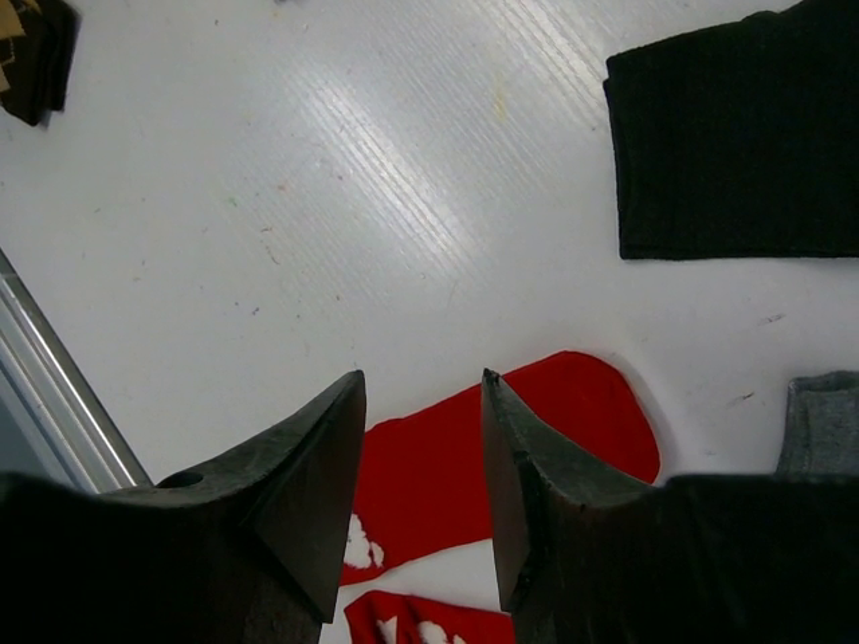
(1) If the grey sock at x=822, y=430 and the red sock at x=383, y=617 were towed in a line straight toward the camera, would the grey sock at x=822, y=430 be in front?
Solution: yes
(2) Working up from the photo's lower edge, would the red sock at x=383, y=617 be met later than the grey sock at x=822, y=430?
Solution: no
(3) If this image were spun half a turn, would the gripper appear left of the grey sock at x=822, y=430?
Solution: no
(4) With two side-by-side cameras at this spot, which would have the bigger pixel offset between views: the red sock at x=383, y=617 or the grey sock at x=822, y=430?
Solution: the grey sock
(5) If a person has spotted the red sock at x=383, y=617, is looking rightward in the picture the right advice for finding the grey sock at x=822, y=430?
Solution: yes
